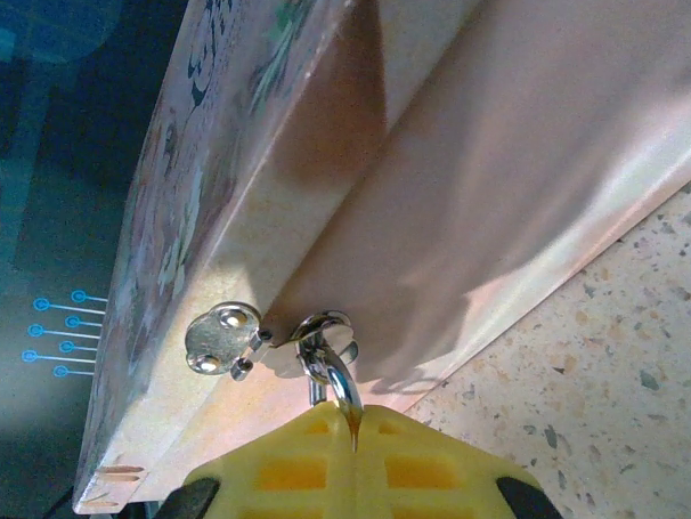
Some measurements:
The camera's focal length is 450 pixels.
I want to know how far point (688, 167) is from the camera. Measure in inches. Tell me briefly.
The camera is separated from point (688, 167) by 3 inches.

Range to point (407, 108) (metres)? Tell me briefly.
The camera sees point (407, 108) at a depth of 0.06 metres.

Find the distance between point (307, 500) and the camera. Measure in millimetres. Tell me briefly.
The depth of point (307, 500) is 59 millimetres.

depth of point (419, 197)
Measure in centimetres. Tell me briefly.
Point (419, 197) lies at roughly 8 centimetres from the camera.

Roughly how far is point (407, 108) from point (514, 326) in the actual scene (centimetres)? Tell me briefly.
As the crow flies, point (407, 108) to point (514, 326) is 8 centimetres.

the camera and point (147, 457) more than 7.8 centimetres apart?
yep

